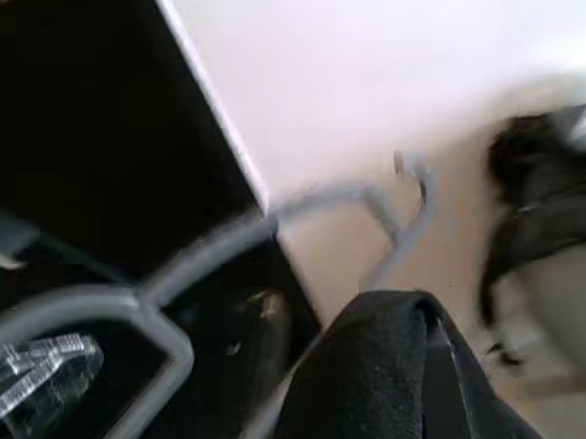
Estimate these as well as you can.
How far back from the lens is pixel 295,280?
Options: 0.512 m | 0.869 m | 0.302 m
0.869 m
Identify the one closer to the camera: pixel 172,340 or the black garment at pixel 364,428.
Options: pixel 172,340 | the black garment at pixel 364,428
the black garment at pixel 364,428
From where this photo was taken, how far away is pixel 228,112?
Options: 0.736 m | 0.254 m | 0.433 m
0.736 m
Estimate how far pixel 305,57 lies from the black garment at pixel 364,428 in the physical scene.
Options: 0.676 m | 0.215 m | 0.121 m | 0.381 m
0.676 m
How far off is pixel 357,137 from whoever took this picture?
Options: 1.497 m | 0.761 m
0.761 m
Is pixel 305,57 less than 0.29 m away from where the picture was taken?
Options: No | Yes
No
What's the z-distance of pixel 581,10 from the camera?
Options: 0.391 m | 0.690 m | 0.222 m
0.690 m
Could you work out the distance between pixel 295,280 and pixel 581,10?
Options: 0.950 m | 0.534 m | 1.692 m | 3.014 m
0.534 m
